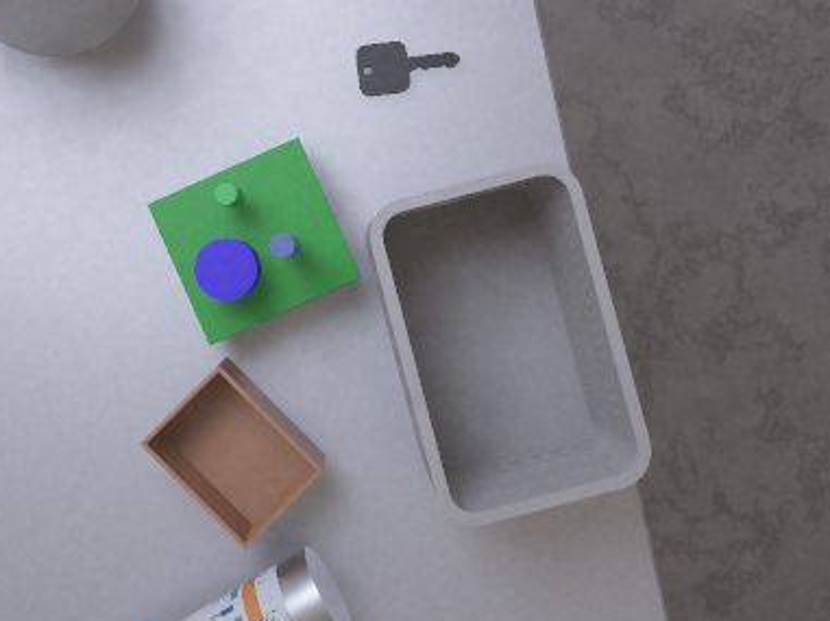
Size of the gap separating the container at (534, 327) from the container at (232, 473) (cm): 4
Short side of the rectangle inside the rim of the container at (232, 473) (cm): 5
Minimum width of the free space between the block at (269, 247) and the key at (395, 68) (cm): 4
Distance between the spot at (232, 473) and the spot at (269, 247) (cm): 11
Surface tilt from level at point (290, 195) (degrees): 0
